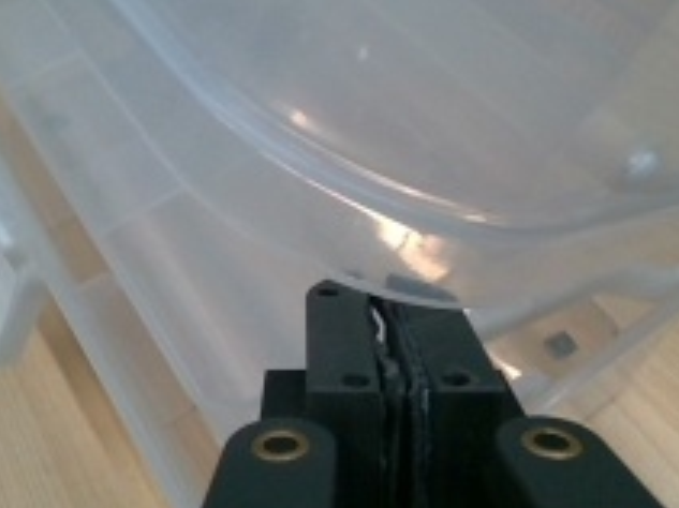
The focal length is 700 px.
Is it the case that pixel 53,387 lies farther from the camera than pixel 384,310? Format: JSON
Answer: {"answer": true}
i need the depth for pixel 413,403
(in millimeters) Format: JSON
Answer: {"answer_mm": 82}
How distant is pixel 400,377 from pixel 384,310 in millimeters? Format: JSON
Answer: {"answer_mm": 28}
In terms of depth, which comes first from the camera: pixel 400,377 or pixel 548,464? Format: JSON
Answer: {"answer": "pixel 548,464"}
